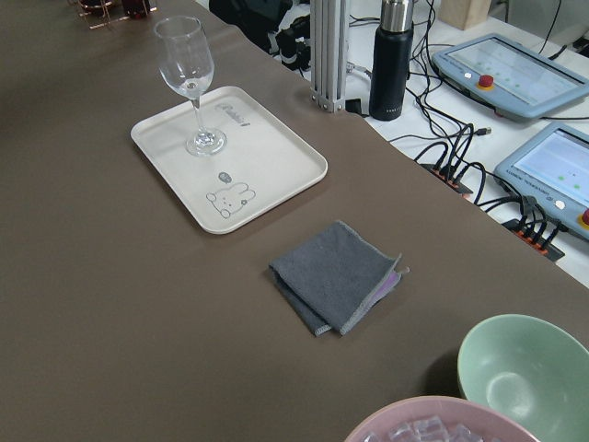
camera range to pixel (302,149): 698 mm.
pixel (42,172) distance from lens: 688 mm.
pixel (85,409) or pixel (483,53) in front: Pixel (85,409).
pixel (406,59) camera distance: 811 mm.
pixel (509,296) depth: 513 mm.
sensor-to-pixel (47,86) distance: 856 mm.
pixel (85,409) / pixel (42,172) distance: 412 mm.
